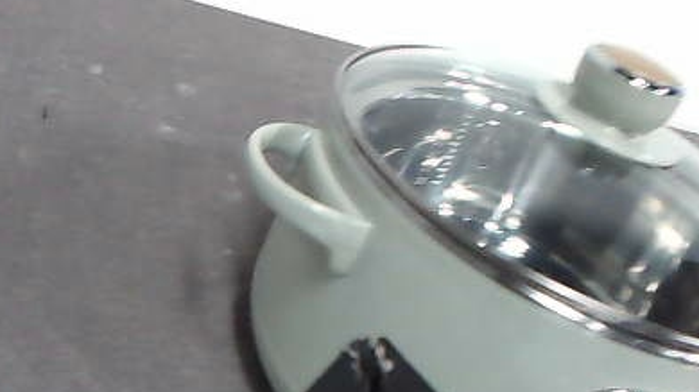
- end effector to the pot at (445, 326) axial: 13.9 cm
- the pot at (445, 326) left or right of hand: Right
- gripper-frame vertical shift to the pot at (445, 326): 7.0 cm down
